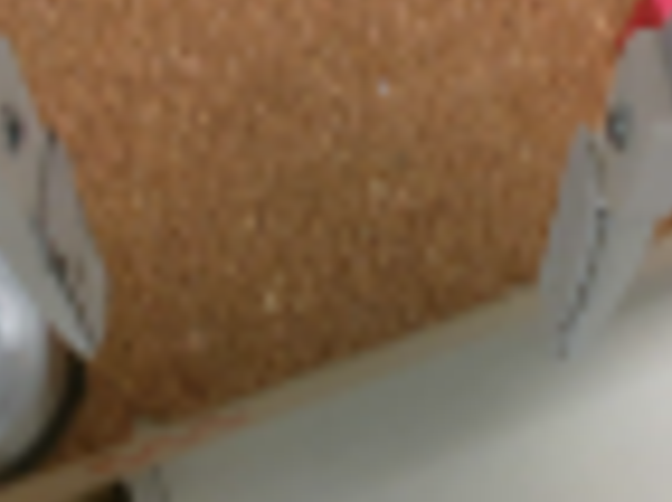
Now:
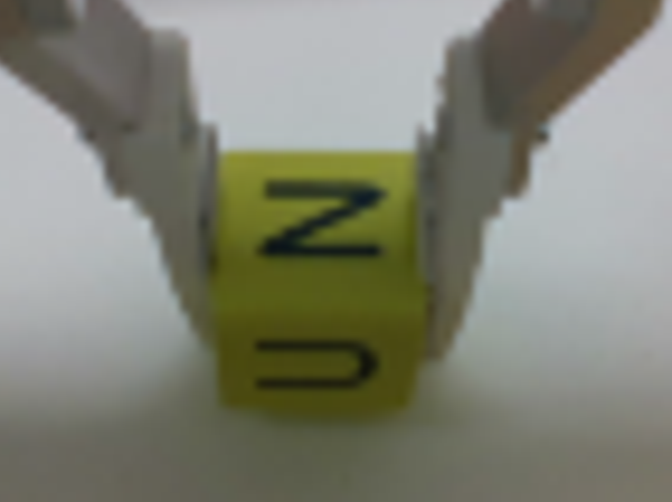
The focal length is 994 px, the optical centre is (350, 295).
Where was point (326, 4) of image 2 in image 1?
[426, 475]
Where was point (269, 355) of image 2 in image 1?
out of view
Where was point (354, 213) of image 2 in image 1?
out of view
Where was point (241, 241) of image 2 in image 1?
out of view
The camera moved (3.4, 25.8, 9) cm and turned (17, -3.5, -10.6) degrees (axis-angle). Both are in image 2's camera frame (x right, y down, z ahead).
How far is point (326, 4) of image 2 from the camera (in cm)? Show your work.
Match in image 1: (426, 475)
Lens distortion: small
Corrected for the turn = (426, 475) rotated by (-17, 3.5, 10.6) degrees = (431, 827)
Parallax in y = 827 - 4 = 823 px
Pixels from centre = 827 - 295 = 532 px
Depth = (focal length * move down - pixels from centre * move ahead) / parallax = (994 * 25.8 - 532 * 9) / 823 = (25645.2 - 4788) / 823 = 20857.2 / 823 = 25.3 cm
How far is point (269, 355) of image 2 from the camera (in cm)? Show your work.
Match in image 1: out of view, so can't triangulate
Estimated depth ≈ 19.1 cm
